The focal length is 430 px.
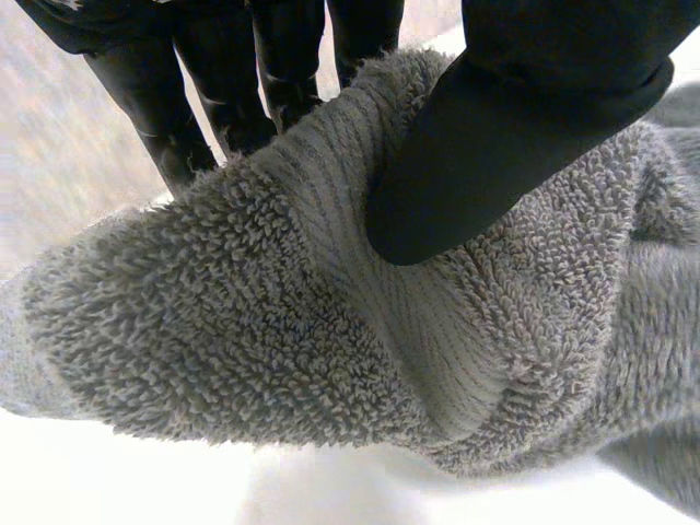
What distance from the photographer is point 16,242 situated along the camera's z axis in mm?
607

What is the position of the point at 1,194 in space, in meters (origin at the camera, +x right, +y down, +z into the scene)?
(-0.473, -0.098, 0.576)

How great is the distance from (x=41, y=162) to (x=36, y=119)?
56mm

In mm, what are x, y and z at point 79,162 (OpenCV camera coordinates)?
(-387, -148, 606)

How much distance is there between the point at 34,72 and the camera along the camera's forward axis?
0.544 metres

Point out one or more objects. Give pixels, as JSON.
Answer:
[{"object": "crumpled grey terry towel", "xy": [275, 329]}]

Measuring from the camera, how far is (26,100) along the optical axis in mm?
551

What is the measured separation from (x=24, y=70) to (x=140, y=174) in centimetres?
18.1

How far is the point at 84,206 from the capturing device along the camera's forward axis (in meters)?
0.631

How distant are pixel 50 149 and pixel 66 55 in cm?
12.5

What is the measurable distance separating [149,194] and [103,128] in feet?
0.364

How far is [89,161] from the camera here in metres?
0.611

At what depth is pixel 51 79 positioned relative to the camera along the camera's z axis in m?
0.555

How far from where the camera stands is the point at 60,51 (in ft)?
1.801

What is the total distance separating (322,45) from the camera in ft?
2.346
